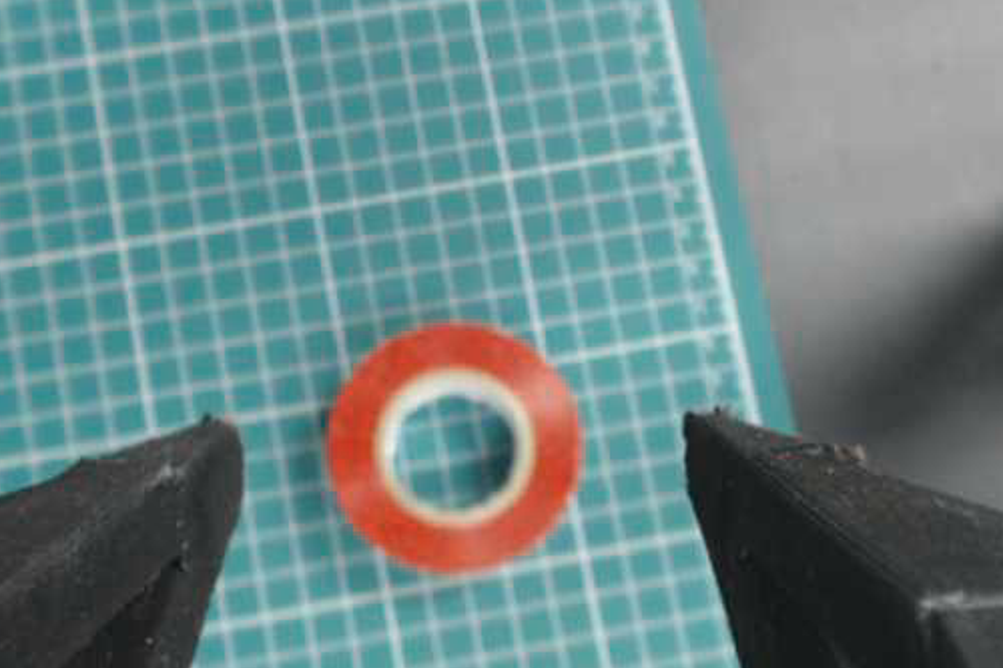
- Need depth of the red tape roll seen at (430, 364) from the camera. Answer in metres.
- 0.309 metres.
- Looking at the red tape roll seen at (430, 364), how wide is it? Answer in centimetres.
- My estimate is 6.0 centimetres.
